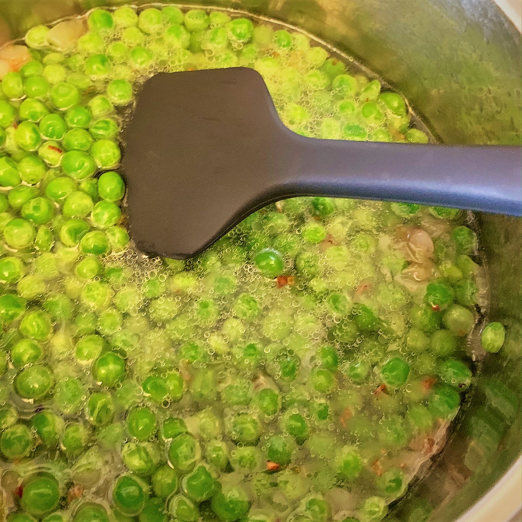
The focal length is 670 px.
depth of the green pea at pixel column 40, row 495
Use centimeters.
About 15.8 cm
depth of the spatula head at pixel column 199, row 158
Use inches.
About 6.7 in
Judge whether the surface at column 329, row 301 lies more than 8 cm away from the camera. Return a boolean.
True
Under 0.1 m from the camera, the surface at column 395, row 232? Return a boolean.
False
